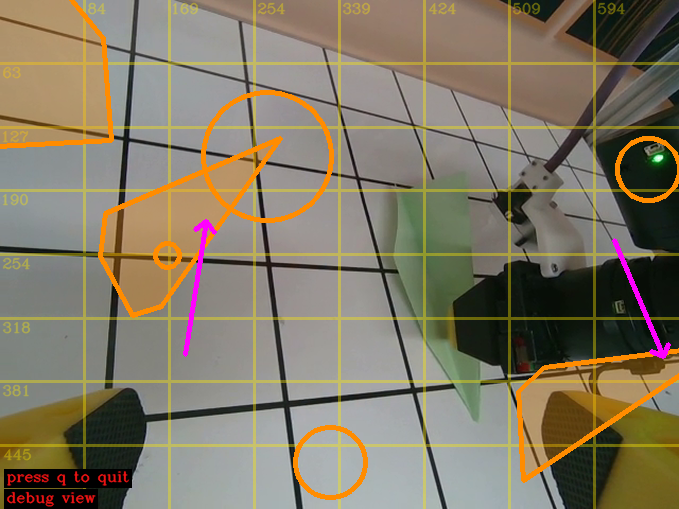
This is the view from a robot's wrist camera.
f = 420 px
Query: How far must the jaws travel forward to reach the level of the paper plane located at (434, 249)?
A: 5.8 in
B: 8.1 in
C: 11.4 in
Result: C
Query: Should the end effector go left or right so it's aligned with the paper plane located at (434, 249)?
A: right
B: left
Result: A
